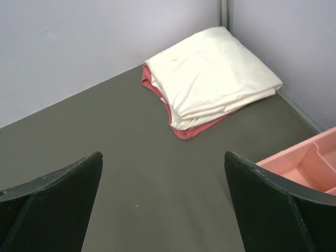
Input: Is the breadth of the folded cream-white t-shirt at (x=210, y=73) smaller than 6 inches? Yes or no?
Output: no
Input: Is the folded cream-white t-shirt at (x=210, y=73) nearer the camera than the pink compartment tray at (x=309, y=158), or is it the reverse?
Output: pink compartment tray
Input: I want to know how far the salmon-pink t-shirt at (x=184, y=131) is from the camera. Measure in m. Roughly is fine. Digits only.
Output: 0.42
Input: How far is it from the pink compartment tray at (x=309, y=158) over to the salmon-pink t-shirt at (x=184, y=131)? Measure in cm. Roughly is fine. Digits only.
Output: 22
